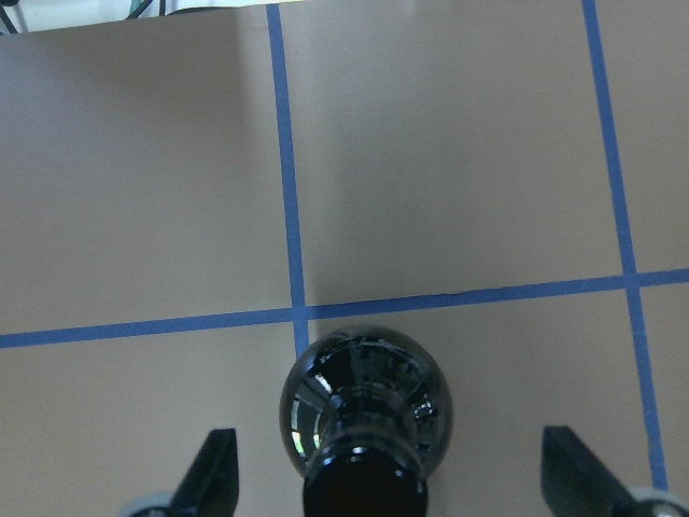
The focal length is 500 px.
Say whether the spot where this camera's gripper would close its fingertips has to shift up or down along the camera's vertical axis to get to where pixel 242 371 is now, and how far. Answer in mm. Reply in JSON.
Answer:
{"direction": "down", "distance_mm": 23}

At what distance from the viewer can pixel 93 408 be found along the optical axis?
1.178 feet

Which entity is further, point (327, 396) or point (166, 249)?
point (166, 249)

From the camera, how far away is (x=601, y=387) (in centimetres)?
35.3

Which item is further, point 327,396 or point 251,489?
point 251,489

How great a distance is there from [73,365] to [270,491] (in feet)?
0.56

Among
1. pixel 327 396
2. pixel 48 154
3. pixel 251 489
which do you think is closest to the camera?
pixel 327 396

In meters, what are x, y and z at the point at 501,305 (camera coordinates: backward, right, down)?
(-0.360, 0.110, 0.035)

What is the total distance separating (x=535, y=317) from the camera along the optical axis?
35.9 centimetres

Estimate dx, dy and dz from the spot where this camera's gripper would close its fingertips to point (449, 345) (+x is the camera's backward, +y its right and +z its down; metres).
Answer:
(-0.198, 0.060, 0.005)

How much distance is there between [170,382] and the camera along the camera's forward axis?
360 mm

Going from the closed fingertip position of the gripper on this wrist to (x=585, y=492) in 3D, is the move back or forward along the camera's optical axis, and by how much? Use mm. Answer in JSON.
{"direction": "back", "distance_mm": 43}

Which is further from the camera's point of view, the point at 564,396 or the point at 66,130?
the point at 66,130

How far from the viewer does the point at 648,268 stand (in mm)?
360

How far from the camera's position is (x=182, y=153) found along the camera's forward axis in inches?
14.86

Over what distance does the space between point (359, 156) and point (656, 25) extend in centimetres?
24.9

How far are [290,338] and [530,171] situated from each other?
216 millimetres

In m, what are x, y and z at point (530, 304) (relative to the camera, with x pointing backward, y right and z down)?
(-0.360, 0.131, 0.034)

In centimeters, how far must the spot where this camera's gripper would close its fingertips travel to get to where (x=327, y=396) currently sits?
3.5

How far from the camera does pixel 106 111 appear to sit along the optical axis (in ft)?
1.25

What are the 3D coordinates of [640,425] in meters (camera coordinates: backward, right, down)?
(-0.350, 0.205, 0.119)

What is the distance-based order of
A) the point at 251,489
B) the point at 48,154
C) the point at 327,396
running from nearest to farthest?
1. the point at 327,396
2. the point at 251,489
3. the point at 48,154

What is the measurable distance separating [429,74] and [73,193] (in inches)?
11.18

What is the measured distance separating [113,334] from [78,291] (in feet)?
0.14

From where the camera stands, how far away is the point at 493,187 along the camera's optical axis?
36.9 cm

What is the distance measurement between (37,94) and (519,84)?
371 mm

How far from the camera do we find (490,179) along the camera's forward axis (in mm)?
370
